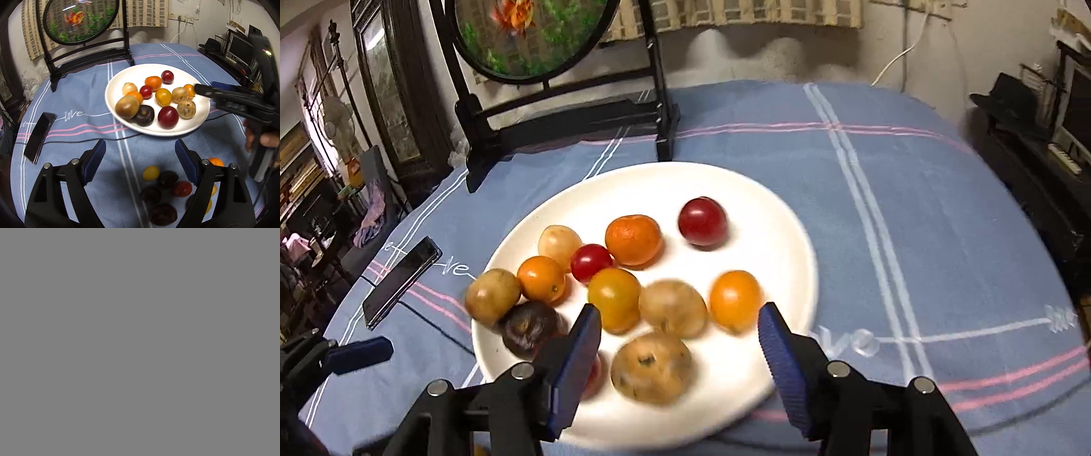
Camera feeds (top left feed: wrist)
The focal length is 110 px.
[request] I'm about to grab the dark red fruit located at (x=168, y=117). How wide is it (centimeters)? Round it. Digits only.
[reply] 4
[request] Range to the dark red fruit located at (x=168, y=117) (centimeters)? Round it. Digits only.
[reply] 18
